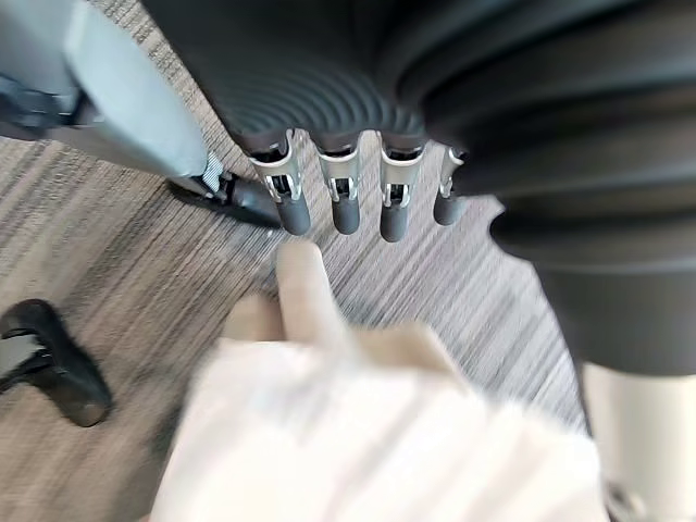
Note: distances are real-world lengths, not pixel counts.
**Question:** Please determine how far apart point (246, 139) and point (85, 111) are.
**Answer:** Somewhere around 7.4 inches.

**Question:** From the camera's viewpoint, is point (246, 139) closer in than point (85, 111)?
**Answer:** Yep.

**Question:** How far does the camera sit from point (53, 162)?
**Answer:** About 18.3 inches from the camera.

